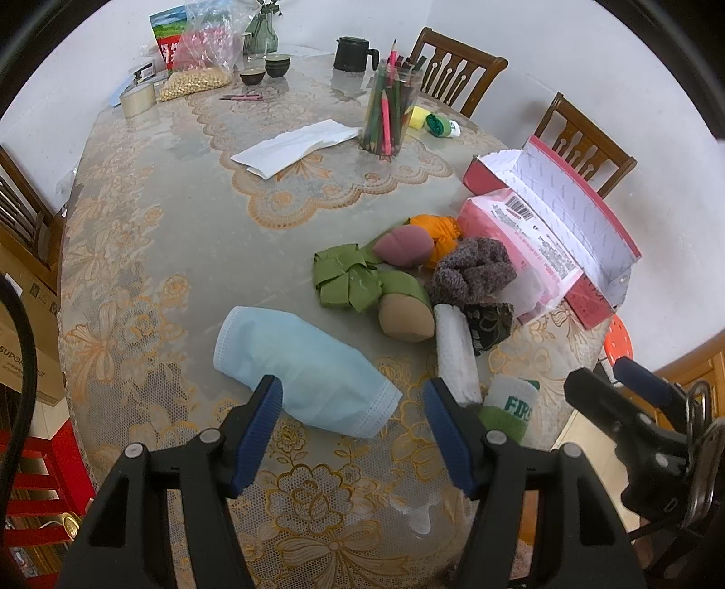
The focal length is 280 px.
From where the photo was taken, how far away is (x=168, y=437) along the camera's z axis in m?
0.159

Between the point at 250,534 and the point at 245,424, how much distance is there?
0.138 meters

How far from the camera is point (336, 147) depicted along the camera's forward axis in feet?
1.121

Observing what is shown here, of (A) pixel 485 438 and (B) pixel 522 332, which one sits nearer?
(A) pixel 485 438

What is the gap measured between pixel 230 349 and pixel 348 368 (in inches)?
3.25

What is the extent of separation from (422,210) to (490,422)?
0.240 meters

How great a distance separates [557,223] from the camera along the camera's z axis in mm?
353

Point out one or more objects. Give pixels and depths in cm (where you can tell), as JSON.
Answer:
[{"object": "light blue face mask", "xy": [299, 362], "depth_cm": 17.6}, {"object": "orange cloth", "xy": [439, 229], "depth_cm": 25.7}, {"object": "black mug", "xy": [353, 47]}, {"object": "white paper", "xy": [299, 145], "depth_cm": 30.4}, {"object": "pink sponge", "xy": [403, 244], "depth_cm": 23.2}, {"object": "green ribbon bow", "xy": [346, 281], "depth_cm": 21.5}]

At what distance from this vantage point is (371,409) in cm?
17.2

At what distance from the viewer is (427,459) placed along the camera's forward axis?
0.183m

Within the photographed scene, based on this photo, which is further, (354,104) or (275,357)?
(354,104)

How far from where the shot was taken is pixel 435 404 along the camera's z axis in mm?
103

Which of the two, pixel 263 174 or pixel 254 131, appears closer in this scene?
pixel 263 174

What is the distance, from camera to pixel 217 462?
66 millimetres

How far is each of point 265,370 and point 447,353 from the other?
0.126 m

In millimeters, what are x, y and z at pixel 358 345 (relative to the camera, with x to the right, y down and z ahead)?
(6, 29, 217)

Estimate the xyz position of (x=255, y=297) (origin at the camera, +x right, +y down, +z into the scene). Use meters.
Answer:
(-0.079, -0.010, 0.222)

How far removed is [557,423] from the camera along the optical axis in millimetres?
207
